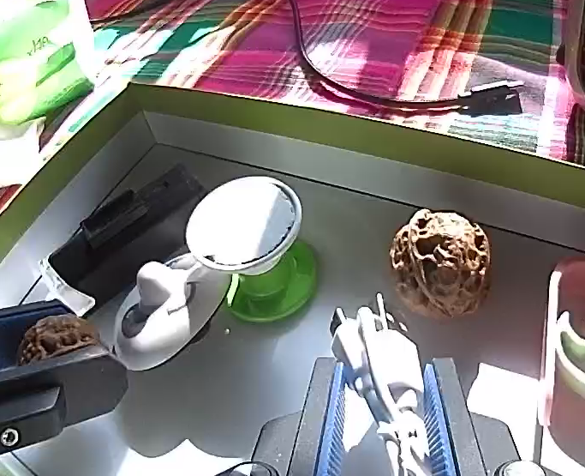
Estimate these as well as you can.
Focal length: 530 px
Please report the distance between the lens and point (242, 292). (Unit: centimeters) Answer in JSON.
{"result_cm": 16.4}
Which of these two is further from the camera: point (371, 130), point (574, 466)? Answer in JSON.
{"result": "point (371, 130)"}
Point (325, 219): less than 30 centimetres from camera? Answer in JSON.
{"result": true}
Which is the more faraway one, point (534, 366) or point (332, 156)? Answer in JSON.
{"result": "point (332, 156)"}
Find the real distance, not the image one, between point (325, 206) and point (242, 292). (Unit: centimeters) Answer in JSON.
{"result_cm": 4.6}
